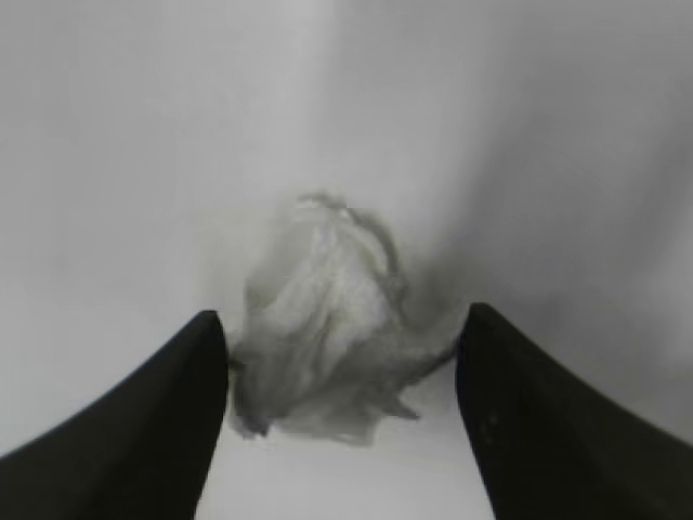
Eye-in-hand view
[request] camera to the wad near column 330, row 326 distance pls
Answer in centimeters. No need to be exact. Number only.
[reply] 12
